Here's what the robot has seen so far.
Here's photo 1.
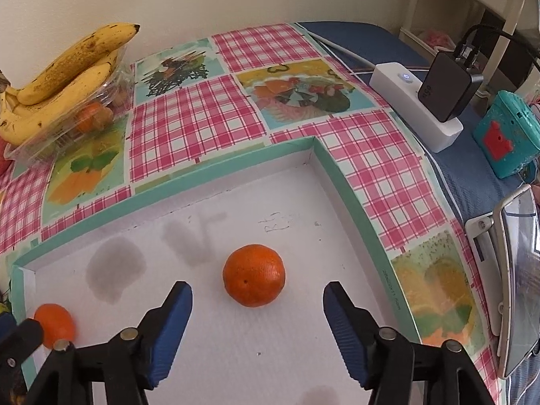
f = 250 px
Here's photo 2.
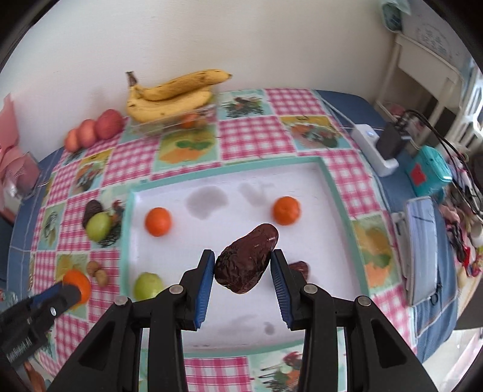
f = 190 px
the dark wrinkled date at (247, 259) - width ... 0.028 meters
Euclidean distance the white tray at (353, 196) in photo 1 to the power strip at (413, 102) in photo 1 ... 0.149 meters
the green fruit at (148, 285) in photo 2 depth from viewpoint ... 0.175 meters
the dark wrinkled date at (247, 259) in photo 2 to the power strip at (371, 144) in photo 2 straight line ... 0.326 meters
